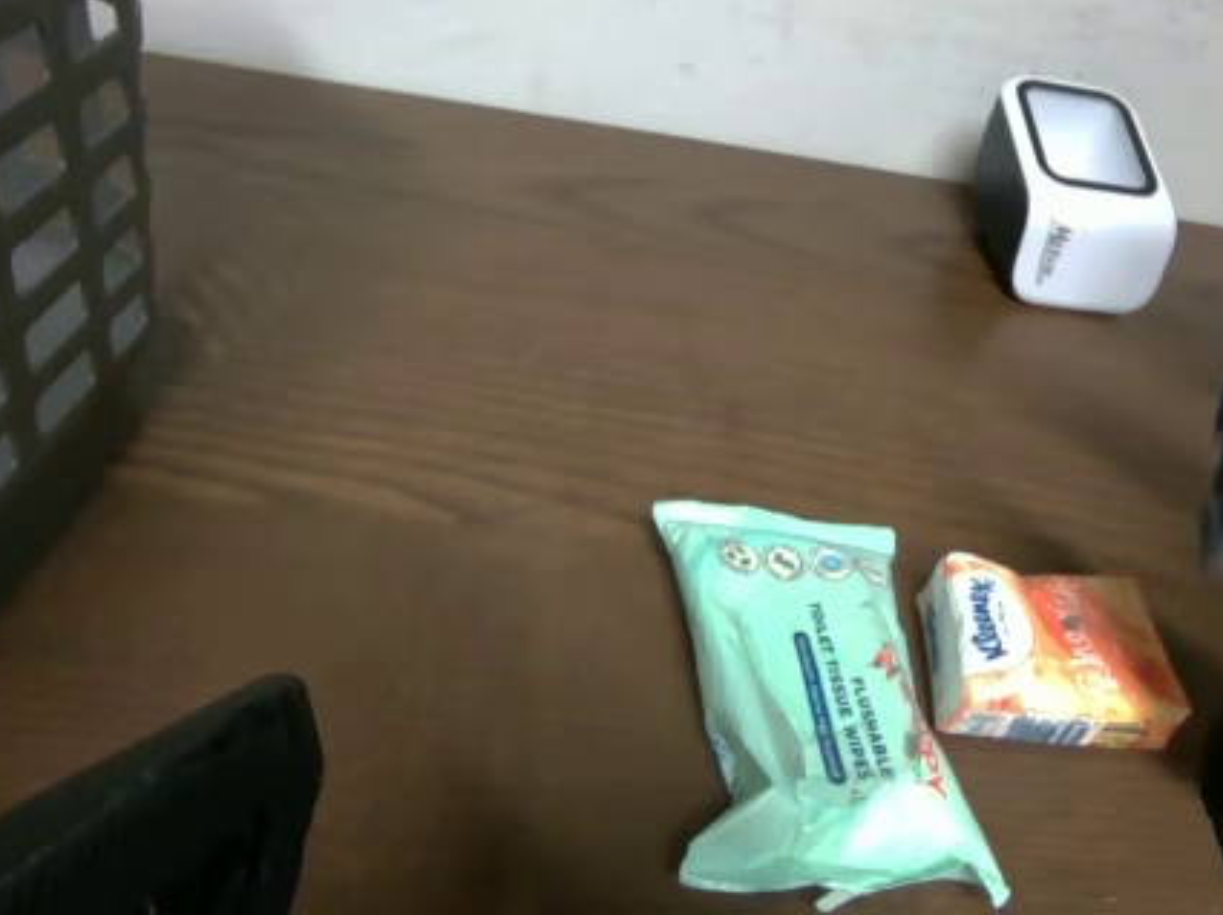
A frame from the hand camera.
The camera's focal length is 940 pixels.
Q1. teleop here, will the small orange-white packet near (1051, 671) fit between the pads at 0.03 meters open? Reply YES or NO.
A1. NO.

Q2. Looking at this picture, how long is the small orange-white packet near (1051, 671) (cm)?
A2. I'd guess 7.6 centimeters.

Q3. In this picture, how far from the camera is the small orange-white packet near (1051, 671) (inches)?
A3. That's 10.9 inches.

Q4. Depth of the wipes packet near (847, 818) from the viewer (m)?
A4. Its depth is about 0.230 meters.

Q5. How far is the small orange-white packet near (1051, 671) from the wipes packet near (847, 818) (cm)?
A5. ~8.3 centimeters

